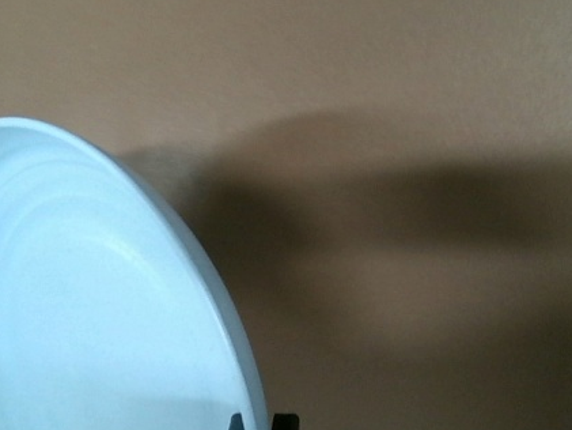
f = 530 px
**Question:** Work out how far the blue plate at 67,346 is from the camera's viewpoint.
**Answer:** That's 0.209 metres.

**Question:** Is it the case that the surface at 246,188 is closer to the camera than the surface at 489,374?
**Answer:** No.

**Question:** depth check: the surface at 565,197 beyond the surface at 328,259?
**Answer:** No.

